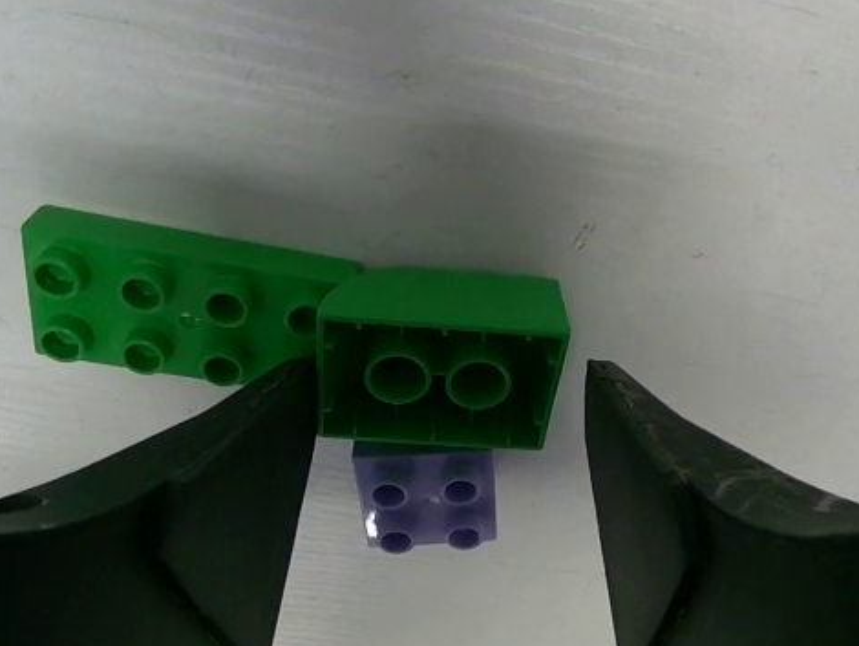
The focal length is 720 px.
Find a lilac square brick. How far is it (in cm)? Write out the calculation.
Location: (424, 496)
Opposite edges: (360, 497), (494, 497)
Apparent size = 494 − 360 = 134 px
Physical size ≈ 3.0 cm
Distance = focal length × physical size / apparent size = 720 × 3.0 / 134 = 16.1 cm
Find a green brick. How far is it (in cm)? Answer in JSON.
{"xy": [145, 297], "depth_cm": 14.1}
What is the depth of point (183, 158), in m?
0.137
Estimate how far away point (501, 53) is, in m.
0.128
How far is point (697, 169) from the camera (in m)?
0.143
